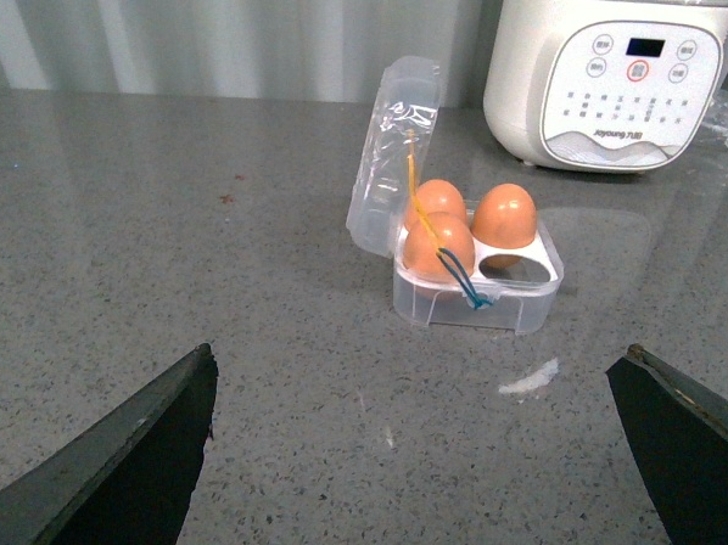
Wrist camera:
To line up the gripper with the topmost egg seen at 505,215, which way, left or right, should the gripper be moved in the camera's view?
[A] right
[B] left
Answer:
[A] right
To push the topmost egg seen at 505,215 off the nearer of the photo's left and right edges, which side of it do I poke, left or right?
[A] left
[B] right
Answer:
[A] left
